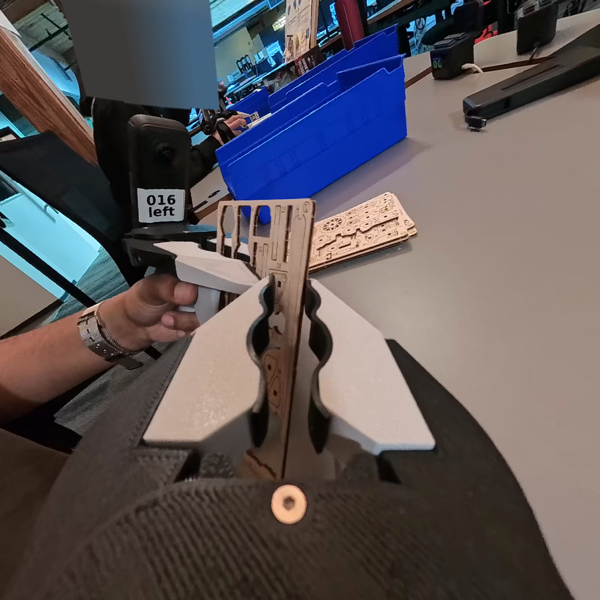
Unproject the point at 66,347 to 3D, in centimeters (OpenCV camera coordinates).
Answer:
(-24.4, 5.0, 29.1)

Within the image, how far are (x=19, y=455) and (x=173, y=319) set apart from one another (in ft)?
0.525

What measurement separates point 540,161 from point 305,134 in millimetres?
268

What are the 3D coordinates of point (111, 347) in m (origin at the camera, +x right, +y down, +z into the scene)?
(-0.192, 0.048, 0.284)

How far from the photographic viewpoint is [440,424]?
0.068 m

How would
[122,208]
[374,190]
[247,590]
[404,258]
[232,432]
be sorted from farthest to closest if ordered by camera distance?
[122,208] > [374,190] > [404,258] > [232,432] > [247,590]

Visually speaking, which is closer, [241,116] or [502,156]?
[502,156]

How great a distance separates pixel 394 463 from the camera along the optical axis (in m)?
0.060

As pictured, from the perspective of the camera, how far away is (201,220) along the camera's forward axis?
631 millimetres

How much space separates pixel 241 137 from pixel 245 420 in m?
0.600

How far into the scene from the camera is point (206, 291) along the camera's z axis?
0.620ft

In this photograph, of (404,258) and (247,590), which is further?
(404,258)

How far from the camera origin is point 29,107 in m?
1.289

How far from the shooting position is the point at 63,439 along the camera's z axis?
340mm

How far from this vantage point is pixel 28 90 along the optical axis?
1.259 metres

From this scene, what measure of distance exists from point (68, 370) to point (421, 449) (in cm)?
36.2

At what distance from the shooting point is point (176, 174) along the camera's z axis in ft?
0.788

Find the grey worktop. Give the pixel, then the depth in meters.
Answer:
[503, 258], 0.220 meters
